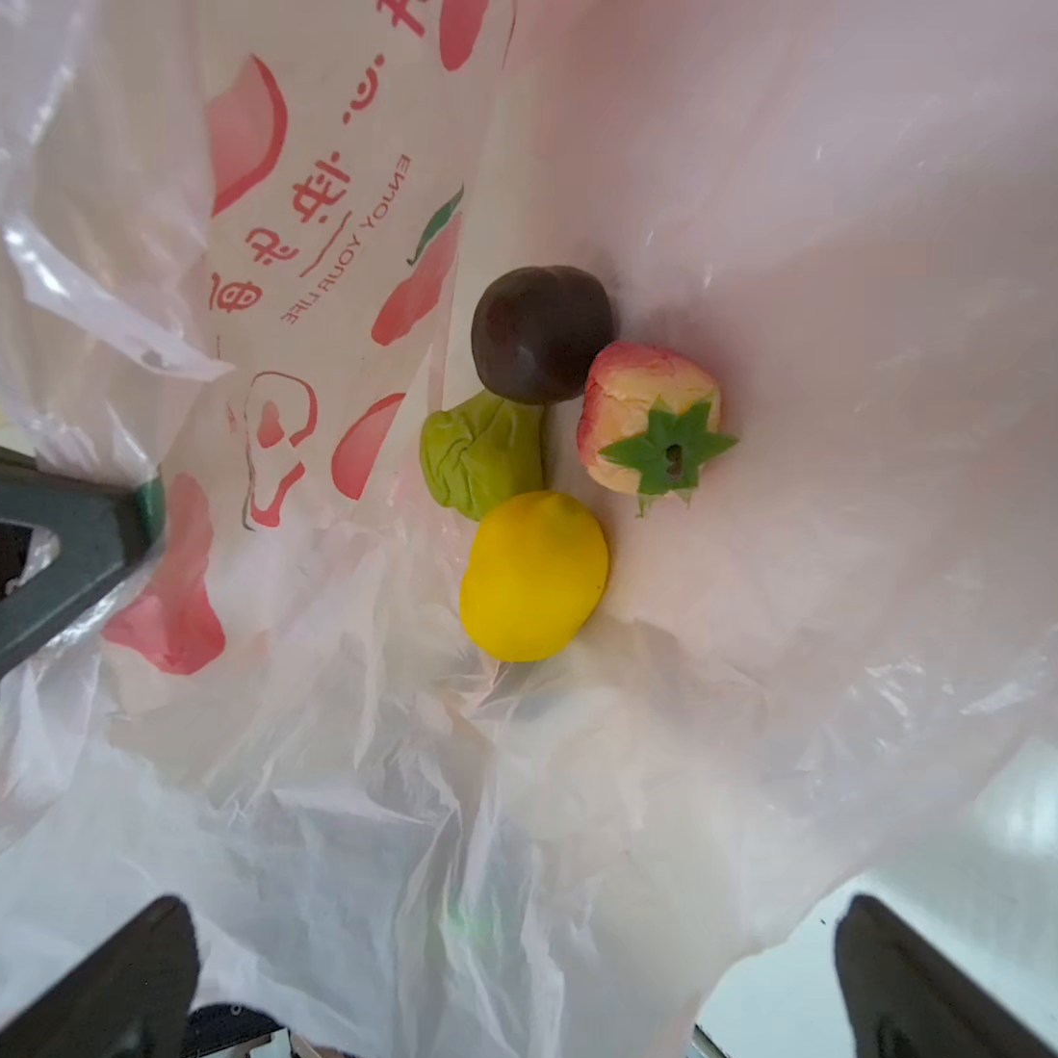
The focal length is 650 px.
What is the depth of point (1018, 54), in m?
0.148
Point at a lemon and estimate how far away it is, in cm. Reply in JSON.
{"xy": [536, 575], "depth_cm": 27.6}
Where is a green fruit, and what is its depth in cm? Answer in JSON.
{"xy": [478, 443], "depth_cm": 31.8}
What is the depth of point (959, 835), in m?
0.165
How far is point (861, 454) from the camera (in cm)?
18.6
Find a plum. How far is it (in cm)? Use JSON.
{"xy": [542, 326], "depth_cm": 26.3}
